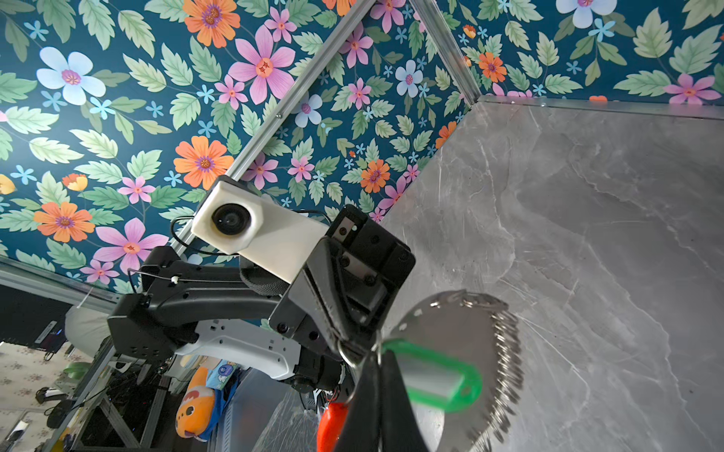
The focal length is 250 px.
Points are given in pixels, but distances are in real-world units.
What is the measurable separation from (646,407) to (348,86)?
0.750 m

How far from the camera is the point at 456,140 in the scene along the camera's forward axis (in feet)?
2.399

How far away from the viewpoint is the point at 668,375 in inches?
10.99

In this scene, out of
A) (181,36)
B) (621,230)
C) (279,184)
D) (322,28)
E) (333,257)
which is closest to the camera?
(333,257)

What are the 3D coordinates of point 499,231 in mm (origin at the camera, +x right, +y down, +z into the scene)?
(237, 24, 502)

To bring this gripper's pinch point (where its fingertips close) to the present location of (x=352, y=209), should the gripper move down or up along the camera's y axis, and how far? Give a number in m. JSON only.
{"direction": "up", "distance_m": 0.057}

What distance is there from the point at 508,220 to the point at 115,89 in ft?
2.655

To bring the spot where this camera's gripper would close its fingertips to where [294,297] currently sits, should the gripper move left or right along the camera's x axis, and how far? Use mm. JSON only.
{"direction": "left", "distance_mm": 54}

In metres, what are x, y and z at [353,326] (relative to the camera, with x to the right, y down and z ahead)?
(-0.012, 0.049, 0.123)

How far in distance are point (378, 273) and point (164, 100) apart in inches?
24.81

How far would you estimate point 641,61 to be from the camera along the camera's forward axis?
1.349 ft

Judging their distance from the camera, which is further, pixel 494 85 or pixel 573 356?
pixel 494 85

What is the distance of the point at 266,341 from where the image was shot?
0.456m

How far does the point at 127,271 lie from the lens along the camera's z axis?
0.622 metres

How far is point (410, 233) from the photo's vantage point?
665 mm

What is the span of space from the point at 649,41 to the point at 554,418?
53.0 centimetres

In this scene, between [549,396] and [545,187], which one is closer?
[549,396]

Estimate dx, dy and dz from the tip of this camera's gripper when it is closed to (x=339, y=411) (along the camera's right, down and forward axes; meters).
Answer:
(-0.009, -0.004, -0.029)

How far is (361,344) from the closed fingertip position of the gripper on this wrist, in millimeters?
21

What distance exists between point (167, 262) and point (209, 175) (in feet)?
1.182

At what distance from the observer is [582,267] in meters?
0.381

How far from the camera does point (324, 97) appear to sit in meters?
0.655

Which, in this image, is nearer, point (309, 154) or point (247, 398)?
point (309, 154)

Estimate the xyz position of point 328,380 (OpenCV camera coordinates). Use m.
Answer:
(-0.108, 0.326, 0.541)

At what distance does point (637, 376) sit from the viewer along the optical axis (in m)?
0.294

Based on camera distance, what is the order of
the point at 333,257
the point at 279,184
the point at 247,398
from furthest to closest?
the point at 247,398, the point at 279,184, the point at 333,257

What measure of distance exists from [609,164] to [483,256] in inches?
9.85
